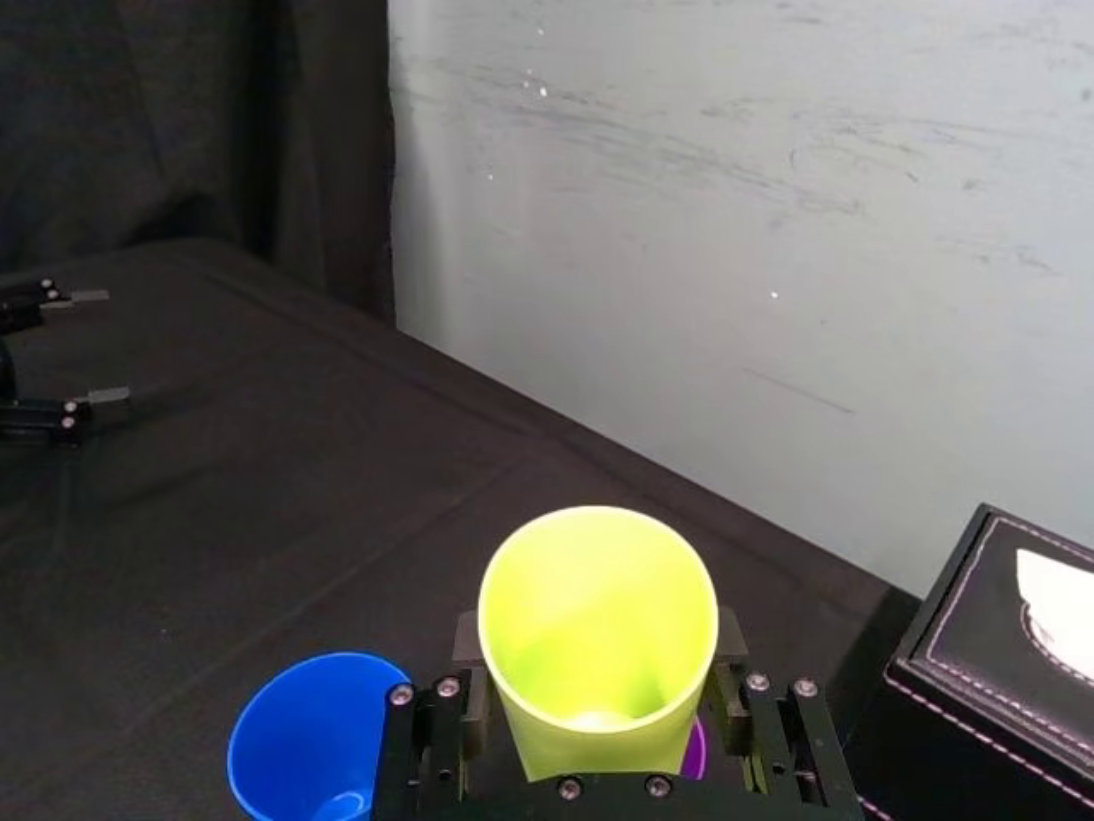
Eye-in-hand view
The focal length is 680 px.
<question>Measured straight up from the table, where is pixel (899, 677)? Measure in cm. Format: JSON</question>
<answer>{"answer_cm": 9}</answer>
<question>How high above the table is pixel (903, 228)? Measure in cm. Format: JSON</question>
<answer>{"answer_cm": 13}</answer>
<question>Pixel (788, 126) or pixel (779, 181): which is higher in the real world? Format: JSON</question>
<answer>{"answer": "pixel (788, 126)"}</answer>
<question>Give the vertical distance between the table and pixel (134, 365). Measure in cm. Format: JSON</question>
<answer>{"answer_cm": 0}</answer>
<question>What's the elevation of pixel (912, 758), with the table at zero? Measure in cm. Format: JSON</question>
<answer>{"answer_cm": 5}</answer>
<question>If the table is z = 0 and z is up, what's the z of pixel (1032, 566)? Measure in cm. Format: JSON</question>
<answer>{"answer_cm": 11}</answer>
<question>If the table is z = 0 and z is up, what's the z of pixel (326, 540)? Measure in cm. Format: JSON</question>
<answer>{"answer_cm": 0}</answer>
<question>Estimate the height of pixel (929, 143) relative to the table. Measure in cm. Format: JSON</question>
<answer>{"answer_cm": 20}</answer>
